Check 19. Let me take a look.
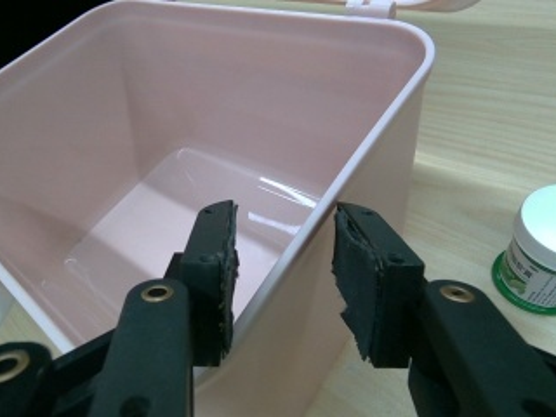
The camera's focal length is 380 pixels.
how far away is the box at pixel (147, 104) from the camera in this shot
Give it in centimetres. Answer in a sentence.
The box at pixel (147, 104) sits 28.3 cm from the camera.

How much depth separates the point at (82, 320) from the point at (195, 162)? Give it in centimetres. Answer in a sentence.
With the point at (82, 320) set to zero depth, the point at (195, 162) sits at 7.7 cm.

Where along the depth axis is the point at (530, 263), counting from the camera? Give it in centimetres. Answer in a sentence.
The point at (530, 263) lies at roughly 17.4 cm from the camera.

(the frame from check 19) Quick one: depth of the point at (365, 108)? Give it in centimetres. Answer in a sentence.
Relative to the camera, the point at (365, 108) sits at a depth of 19.0 cm.

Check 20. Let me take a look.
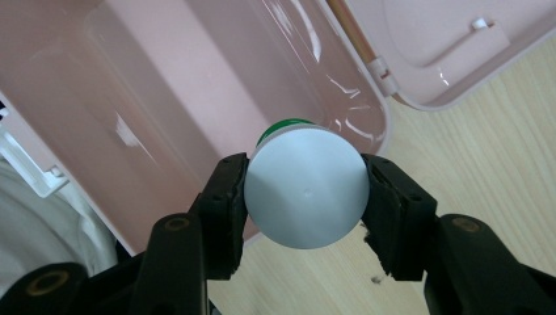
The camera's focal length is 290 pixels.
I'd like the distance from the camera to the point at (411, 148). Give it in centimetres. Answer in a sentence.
Along the camera's viewing axis, the point at (411, 148) is 28.0 cm out.

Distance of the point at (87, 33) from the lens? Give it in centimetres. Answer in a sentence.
The camera sees the point at (87, 33) at a depth of 24.8 cm.

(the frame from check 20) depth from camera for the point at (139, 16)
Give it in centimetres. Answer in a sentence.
Along the camera's viewing axis, the point at (139, 16) is 24.7 cm out.

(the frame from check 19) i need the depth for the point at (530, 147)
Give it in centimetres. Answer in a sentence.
Looking through the camera, the point at (530, 147) is about 26.2 cm away.

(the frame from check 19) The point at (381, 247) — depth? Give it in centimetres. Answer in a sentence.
The estimated depth of the point at (381, 247) from the camera is 7.5 cm.

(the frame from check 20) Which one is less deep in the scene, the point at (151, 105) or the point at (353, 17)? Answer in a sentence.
Of the point at (151, 105) and the point at (353, 17), the camera is closer to the point at (353, 17).

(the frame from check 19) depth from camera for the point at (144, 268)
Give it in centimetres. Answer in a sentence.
The point at (144, 268) lies at roughly 25.4 cm from the camera.

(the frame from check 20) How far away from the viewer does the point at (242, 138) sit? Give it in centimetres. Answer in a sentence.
Measured from the camera, the point at (242, 138) is 27.1 cm away.

